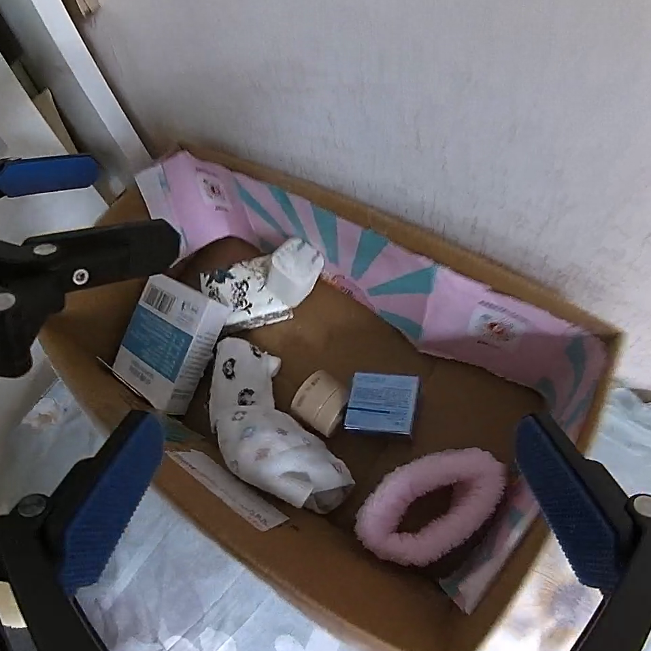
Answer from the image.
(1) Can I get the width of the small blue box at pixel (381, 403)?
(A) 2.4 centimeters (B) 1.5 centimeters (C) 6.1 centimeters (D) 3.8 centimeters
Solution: D
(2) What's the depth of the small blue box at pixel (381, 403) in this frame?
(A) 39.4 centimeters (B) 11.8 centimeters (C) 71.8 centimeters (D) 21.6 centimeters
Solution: D
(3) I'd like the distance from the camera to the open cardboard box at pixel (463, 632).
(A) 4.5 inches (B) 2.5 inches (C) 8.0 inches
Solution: A
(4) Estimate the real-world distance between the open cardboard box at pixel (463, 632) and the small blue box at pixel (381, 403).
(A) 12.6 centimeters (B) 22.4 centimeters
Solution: A
